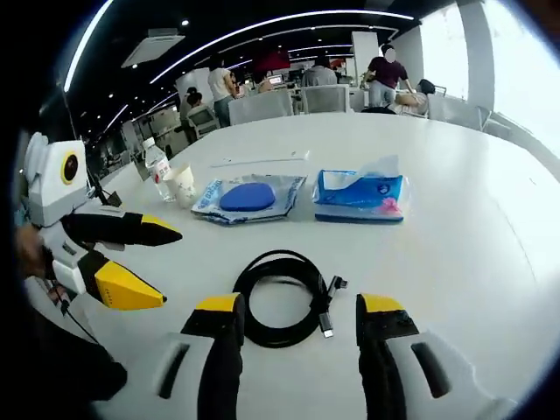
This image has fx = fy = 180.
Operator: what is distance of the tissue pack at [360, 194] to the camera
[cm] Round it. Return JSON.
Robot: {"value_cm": 26}
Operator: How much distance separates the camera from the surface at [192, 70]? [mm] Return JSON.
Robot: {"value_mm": 3515}
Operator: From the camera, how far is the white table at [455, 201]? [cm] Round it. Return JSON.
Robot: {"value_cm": 26}
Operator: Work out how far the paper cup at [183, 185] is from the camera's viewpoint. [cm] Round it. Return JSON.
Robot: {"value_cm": 35}
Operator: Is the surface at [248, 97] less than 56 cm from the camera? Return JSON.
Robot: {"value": false}
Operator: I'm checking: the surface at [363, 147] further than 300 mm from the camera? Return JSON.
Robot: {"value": true}
